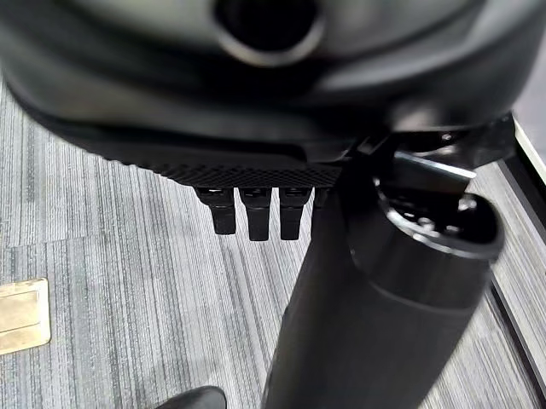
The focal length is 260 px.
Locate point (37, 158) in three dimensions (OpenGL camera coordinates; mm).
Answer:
(-571, 130, -592)

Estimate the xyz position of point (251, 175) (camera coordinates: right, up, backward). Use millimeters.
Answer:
(-11, 12, -83)

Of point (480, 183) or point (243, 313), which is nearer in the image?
point (243, 313)

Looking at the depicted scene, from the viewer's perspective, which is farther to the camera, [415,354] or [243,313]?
[243,313]

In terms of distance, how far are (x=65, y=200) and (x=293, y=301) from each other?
0.696m

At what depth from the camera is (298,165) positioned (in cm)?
7.3

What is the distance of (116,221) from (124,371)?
0.318 m

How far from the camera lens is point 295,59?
0.047 meters

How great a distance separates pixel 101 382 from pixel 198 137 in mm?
656

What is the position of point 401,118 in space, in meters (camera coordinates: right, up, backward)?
(0.025, 0.021, -0.056)

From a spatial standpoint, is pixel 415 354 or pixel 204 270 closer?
pixel 415 354

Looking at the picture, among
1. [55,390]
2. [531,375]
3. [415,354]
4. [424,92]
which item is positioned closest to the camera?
[424,92]

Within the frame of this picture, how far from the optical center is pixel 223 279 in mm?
629

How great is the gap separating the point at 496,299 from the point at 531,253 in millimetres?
226

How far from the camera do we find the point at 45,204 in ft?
1.874

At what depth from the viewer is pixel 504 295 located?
81.9 cm

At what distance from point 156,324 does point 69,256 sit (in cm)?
23.5

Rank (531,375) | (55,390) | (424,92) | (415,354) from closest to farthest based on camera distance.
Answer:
1. (424,92)
2. (415,354)
3. (55,390)
4. (531,375)

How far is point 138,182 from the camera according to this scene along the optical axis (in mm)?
635

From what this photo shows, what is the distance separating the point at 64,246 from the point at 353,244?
0.695m

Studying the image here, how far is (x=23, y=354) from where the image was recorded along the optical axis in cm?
47.8

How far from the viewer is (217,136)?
0.060 meters

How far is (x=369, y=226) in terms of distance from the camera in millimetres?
70
